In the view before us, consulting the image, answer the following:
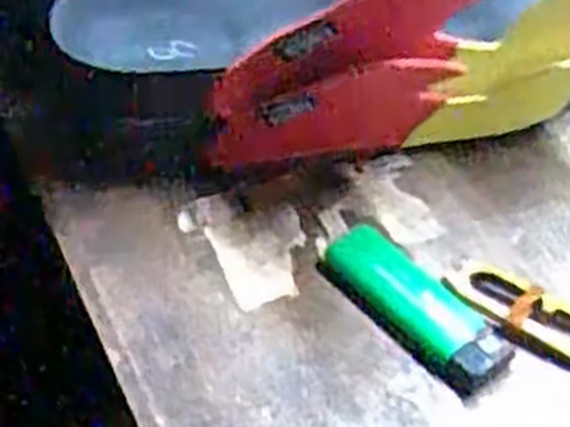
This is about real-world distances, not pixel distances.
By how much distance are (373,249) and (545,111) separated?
101 mm

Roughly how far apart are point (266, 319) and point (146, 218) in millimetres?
74

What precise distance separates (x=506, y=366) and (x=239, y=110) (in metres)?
0.14

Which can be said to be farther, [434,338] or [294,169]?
[294,169]

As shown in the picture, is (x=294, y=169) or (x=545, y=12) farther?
(x=294, y=169)

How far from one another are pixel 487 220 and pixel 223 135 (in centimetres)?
11.0

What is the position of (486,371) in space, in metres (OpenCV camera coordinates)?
(0.069, 0.055, 0.355)

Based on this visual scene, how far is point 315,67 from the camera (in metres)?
0.38

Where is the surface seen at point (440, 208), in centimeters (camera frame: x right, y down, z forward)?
(6.3, -0.2, 42.1)

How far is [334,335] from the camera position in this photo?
380 millimetres

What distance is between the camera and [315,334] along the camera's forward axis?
0.38 m

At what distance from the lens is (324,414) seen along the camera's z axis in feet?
1.18

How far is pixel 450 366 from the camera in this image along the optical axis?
36.2 centimetres

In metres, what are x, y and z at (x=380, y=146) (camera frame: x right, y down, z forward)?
(0.039, -0.028, 0.430)

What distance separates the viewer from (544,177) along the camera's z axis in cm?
42.8

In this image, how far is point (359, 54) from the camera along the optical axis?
374mm

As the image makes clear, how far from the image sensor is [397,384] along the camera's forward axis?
364mm

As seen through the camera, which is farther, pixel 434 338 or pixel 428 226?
pixel 428 226

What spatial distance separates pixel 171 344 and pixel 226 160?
0.08m

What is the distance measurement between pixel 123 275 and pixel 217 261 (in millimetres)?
36

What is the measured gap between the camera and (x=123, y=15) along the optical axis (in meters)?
0.44
